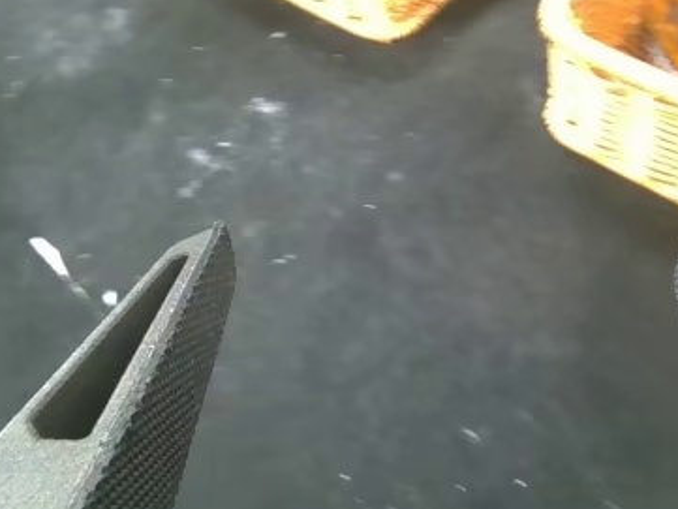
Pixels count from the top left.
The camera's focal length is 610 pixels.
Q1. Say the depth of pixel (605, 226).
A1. 10.8 inches

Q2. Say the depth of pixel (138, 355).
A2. 3.9 inches

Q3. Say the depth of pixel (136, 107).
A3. 16.9 inches

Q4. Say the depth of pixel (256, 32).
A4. 17.0 inches

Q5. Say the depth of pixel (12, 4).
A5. 21.7 inches

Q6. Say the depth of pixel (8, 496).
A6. 3.1 inches

